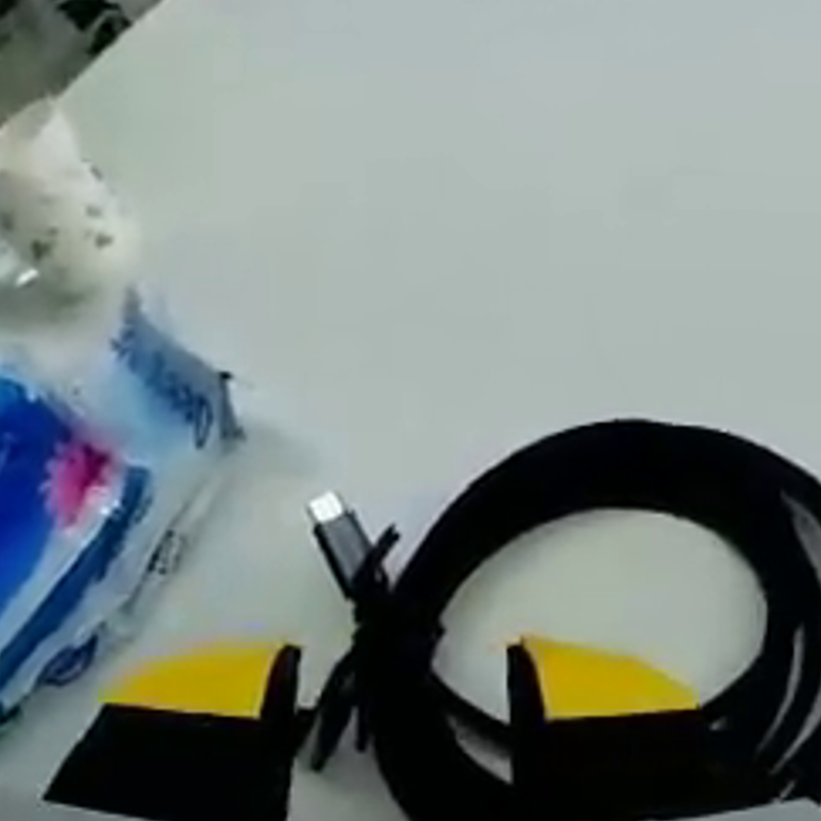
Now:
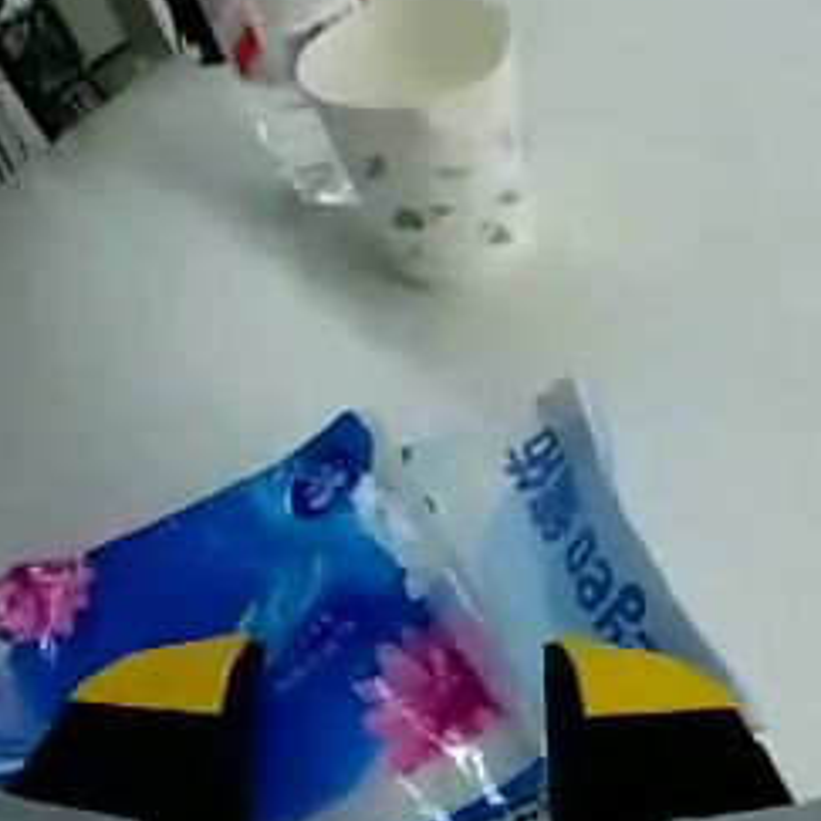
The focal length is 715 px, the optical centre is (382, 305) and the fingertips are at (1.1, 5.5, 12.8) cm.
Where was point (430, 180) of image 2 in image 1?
[35, 214]
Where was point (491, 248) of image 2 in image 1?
[102, 250]
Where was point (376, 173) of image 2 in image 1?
[10, 226]
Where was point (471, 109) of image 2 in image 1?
[42, 156]
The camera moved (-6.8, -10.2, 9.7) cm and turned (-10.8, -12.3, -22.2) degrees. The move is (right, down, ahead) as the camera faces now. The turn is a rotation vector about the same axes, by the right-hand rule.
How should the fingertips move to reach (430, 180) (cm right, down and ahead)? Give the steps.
Match in image 1: (35, 214)
Lens distortion: too large to triangulate
Estimated depth ≈ 19.9 cm
Right of the camera = (x - centre x) * depth / focal length = (430 - 382) * 19.9 / 715 = 1.3 cm
Down from the camera = (y - centre y) * depth / focal length = (180 - 305) * 19.9 / 715 = -3.5 cm
Offset = (right, down, depth) - fingertips = (1.3, -3.5, 19.9) - (1.1, 5.5, 12.8) = (0.2, -9.0, 7.1) cm
Would closing now pinch that exact spot? no
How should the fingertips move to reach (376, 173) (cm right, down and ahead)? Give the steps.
Match in image 1: (10, 226)
Lens distortion: too large to triangulate
Estimated depth ≈ 20.5 cm
Right of the camera = (x - centre x) * depth / focal length = (376 - 382) * 20.5 / 715 = -0.2 cm
Down from the camera = (y - centre y) * depth / focal length = (173 - 305) * 20.5 / 715 = -3.8 cm
Offset = (right, down, depth) - fingertips = (-0.2, -3.8, 20.5) - (1.1, 5.5, 12.8) = (-1.3, -9.3, 7.7) cm
Would closing now pinch that exact spot? no
